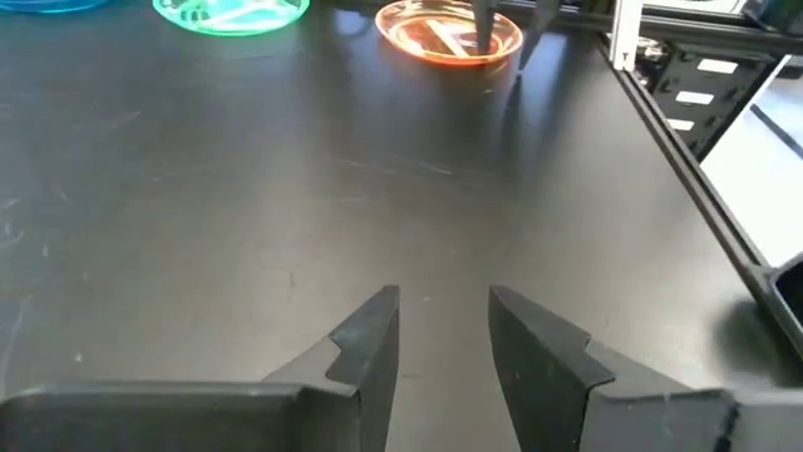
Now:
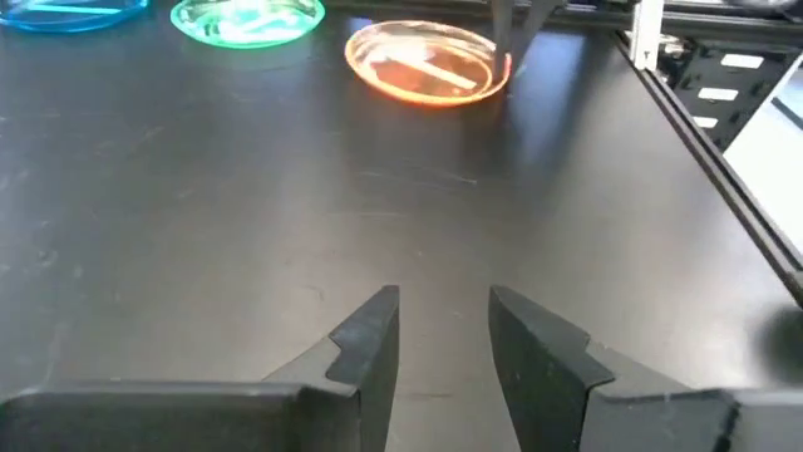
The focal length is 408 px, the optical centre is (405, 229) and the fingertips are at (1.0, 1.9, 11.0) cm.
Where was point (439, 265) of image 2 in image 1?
[421, 256]
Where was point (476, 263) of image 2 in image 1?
[459, 256]
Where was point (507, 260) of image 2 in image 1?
[491, 254]
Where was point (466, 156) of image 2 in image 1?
[448, 148]
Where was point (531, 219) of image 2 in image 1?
[512, 212]
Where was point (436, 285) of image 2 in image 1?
[418, 276]
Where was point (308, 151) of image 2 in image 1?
[290, 140]
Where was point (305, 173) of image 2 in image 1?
[286, 161]
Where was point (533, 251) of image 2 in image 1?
[514, 244]
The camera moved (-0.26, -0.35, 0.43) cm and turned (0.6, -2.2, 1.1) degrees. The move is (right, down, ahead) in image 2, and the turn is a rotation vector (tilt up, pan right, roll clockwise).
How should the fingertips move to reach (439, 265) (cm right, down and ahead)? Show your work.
Match in image 1: (421, 256)
Lens distortion: small
Without the rotation = (421, 256) rotated by (-0.6, 2.2, -1.1) degrees = (437, 260)
Disparity in y = 260 - 265 = -5 px, too small to triangulate
Estimated depth ≈ 23.0 cm
Right of the camera = (x - centre x) · depth / focal length = (439 - 405) · 23.0 / 408 = 1.9 cm
Down from the camera = (y - centre y) · depth / focal length = (265 - 229) · 23.0 / 408 = 2.0 cm
Offset = (right, down, depth) - fingertips = (1.9, 2.0, 23.0) - (1.0, 1.9, 11.0) = (0.9, 0.1, 12.0) cm
Would closing now pinch that exact spot? no
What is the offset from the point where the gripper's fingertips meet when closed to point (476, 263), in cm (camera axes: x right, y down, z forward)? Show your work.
Match in image 1: (459, 256)
Lens distortion: small
Without the rotation = (459, 256) rotated by (-0.6, 2.2, -1.1) degrees = (476, 259)
Disparity in y = 259 - 263 = -4 px, too small to triangulate
Estimated depth ≈ 23.3 cm
Right of the camera = (x - centre x) · depth / focal length = (476 - 405) · 23.3 / 408 = 4.1 cm
Down from the camera = (y - centre y) · depth / focal length = (263 - 229) · 23.3 / 408 = 1.9 cm
Offset = (right, down, depth) - fingertips = (4.1, 1.9, 23.3) - (1.0, 1.9, 11.0) = (3.1, 0.0, 12.3) cm
Would closing now pinch that exact spot? no
